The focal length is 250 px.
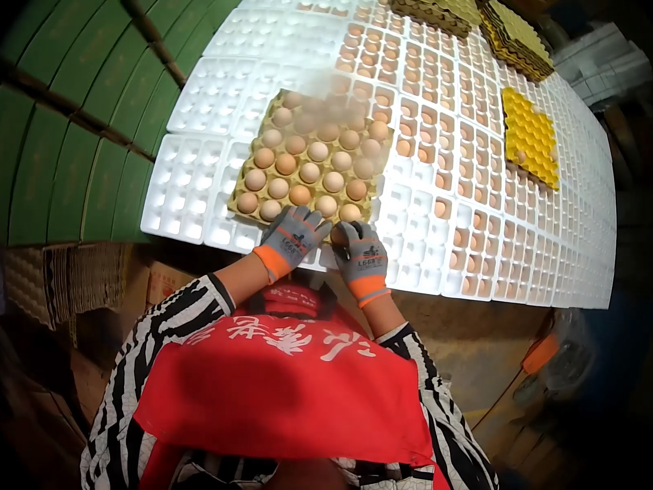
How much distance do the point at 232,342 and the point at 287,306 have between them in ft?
0.622

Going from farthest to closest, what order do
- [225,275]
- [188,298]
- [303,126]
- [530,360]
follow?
[530,360] → [303,126] → [225,275] → [188,298]

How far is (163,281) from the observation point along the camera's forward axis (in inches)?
27.10

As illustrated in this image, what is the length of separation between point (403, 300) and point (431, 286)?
832mm

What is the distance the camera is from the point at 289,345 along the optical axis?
0.267 metres

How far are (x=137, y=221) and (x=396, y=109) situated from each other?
684mm

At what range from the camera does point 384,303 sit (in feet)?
1.375

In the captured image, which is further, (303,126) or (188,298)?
(303,126)

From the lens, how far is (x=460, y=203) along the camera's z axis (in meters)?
0.563

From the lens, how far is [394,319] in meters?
0.408

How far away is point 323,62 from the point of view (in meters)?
0.522

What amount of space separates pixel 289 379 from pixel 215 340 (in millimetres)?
97

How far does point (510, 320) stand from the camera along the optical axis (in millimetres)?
1627

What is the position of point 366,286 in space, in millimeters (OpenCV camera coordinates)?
(67, 71, 420)

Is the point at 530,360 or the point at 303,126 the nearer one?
the point at 303,126

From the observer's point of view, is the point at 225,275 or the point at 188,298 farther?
the point at 225,275

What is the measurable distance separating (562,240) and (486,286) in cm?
48.1

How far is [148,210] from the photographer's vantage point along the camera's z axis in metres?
0.480

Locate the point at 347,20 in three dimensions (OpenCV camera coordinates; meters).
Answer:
(0.059, -0.678, 0.529)

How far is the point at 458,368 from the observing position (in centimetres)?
147.1

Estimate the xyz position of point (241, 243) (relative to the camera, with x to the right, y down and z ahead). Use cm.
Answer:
(-19.6, -0.4, 55.8)

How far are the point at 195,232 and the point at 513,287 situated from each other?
887mm

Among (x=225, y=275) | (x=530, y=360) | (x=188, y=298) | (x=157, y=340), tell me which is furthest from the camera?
(x=530, y=360)
